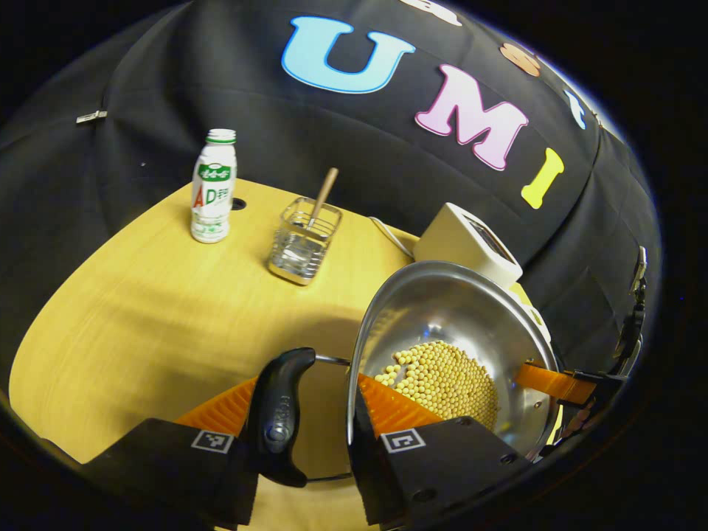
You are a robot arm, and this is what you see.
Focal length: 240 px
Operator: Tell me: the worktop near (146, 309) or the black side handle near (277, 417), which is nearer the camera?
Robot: The black side handle is closer to the camera.
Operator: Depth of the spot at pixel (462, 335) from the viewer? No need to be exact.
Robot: Depth: 24 centimeters.
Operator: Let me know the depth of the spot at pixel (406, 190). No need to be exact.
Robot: It's about 70 centimeters away.
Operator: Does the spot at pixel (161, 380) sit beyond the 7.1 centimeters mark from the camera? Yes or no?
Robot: yes
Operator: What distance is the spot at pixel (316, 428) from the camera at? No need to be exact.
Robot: 18 centimeters from the camera.
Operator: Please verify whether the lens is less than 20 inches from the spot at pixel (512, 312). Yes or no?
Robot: yes
